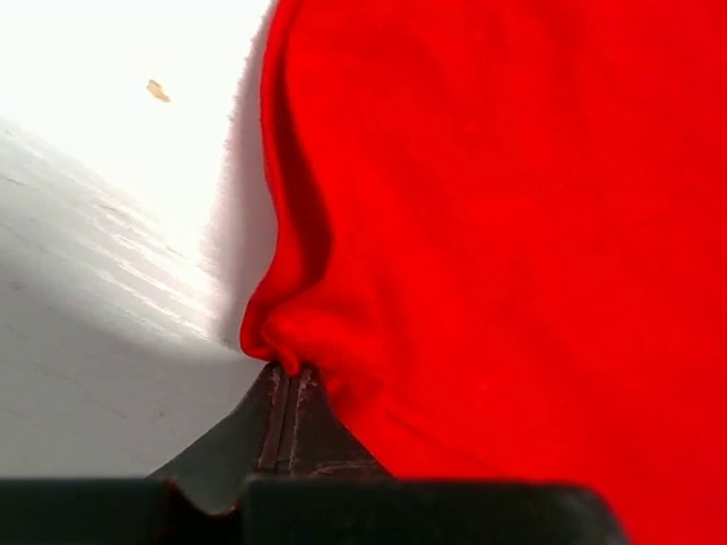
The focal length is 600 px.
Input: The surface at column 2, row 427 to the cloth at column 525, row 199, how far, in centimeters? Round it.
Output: 15 cm.
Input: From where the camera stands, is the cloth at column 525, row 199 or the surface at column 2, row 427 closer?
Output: The surface at column 2, row 427.
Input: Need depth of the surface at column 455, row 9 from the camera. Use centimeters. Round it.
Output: 16 cm.
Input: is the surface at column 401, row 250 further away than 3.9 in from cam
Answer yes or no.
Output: Yes.
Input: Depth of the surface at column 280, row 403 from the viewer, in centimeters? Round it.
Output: 11 cm.
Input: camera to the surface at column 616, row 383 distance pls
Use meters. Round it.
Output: 0.21 m.
